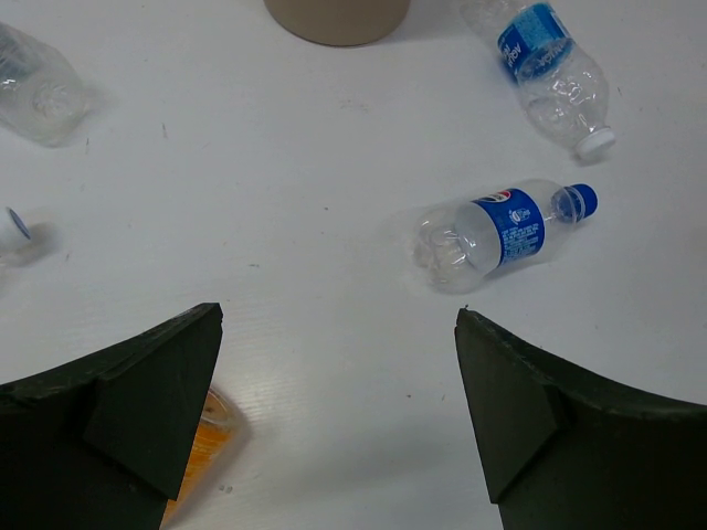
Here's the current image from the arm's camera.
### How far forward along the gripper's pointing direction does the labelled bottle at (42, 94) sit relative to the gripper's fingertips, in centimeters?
Approximately 26.7 cm.

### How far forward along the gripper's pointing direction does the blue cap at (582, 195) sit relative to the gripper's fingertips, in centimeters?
Approximately 19.4 cm.

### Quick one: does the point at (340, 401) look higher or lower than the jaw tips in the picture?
Lower.

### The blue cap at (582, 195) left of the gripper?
Nope.

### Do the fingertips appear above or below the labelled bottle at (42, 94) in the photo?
Below.

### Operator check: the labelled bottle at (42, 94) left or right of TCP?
Left.

